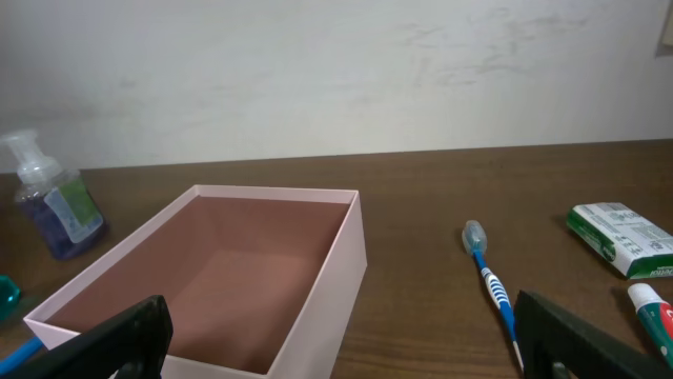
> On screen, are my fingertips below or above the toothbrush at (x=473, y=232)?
The fingertips appear below the toothbrush at (x=473, y=232) in the shot.
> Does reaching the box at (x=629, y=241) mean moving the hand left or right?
My answer: right.
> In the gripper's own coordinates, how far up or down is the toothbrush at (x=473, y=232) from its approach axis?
Shift 12.0 cm down.
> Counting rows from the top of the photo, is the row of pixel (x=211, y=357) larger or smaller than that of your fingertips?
The row number is larger for pixel (x=211, y=357).
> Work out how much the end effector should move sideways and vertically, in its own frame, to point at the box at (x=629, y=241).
Shift 26.6 cm right and 10.0 cm down.
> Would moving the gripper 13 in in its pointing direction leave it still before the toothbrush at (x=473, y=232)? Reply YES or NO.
NO
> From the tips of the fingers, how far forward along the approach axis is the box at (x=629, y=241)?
18.8 cm ahead.
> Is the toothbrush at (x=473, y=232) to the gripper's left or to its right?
The toothbrush at (x=473, y=232)? right.
